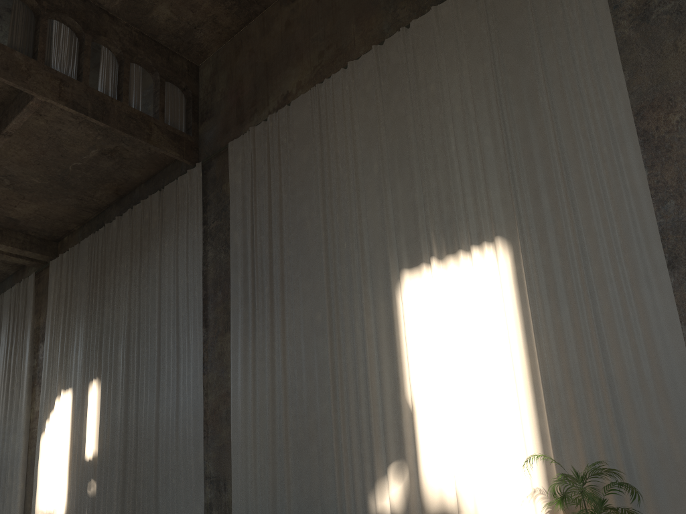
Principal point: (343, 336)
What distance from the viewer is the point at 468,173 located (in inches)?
339

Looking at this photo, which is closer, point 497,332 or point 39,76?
point 497,332

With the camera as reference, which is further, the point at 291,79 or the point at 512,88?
the point at 291,79

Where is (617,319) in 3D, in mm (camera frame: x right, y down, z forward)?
(3210, -199, 6888)

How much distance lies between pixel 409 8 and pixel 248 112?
4231 millimetres

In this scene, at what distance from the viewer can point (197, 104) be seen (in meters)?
14.2

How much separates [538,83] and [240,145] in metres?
6.59

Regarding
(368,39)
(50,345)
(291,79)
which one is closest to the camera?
(368,39)

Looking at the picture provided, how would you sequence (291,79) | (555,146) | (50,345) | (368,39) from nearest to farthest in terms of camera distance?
(555,146) < (368,39) < (291,79) < (50,345)

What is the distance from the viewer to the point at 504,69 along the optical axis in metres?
8.47

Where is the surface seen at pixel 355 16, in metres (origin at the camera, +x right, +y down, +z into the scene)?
(0.23, -5.99, 11.00)

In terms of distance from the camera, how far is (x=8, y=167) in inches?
563

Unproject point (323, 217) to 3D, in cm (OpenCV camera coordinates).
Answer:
(-34, -210, 1041)

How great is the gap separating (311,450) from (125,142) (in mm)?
8738

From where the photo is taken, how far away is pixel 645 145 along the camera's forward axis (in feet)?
23.5

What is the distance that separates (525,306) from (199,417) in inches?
279

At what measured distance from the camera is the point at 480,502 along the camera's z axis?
7.65 m

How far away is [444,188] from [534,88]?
70.5 inches

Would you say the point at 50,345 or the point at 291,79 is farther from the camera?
the point at 50,345

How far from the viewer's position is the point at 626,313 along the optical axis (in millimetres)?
6853

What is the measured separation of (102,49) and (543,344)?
448 inches

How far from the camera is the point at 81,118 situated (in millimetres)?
12690

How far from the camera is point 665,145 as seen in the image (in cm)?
702
